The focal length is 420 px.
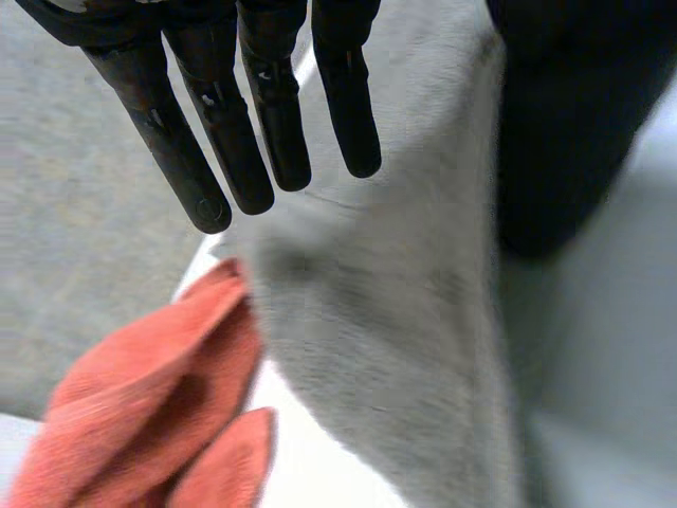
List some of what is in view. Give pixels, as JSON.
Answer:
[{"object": "orange cloth", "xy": [160, 414]}]

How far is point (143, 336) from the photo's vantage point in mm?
213

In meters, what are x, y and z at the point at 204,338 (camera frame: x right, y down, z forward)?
(-0.065, 0.039, 0.200)

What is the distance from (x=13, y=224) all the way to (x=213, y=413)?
442 mm

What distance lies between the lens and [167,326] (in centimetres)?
21.1

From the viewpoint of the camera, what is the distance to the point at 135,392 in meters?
0.193

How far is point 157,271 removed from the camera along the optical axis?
1.846ft

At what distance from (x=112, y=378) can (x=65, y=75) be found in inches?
17.75

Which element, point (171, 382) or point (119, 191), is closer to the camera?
point (171, 382)

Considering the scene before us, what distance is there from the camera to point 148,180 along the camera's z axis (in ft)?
1.783

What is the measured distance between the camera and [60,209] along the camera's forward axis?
0.505 meters

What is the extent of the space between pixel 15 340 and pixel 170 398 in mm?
436

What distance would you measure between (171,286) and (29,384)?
0.673 feet

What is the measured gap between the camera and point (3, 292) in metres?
0.492

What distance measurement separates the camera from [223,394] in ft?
0.686

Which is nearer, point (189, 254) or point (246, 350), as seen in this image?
point (246, 350)

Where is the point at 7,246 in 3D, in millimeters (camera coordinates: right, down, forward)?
(-393, -14, 487)

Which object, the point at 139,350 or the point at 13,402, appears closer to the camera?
the point at 139,350
